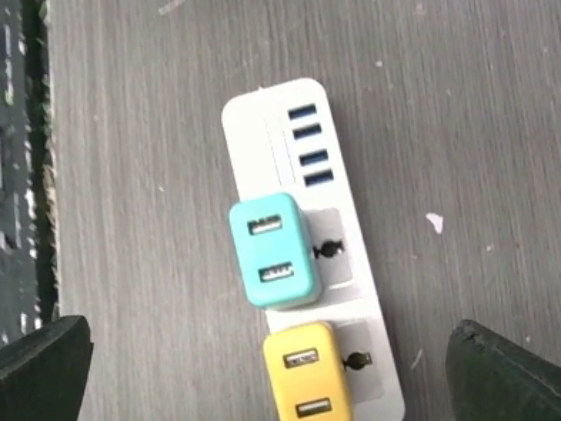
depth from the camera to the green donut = can't see any green donut
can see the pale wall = no
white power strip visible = yes
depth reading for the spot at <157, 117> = 32.1 centimeters
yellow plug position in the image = <307, 381>
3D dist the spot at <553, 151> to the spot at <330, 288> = 12.5 centimeters
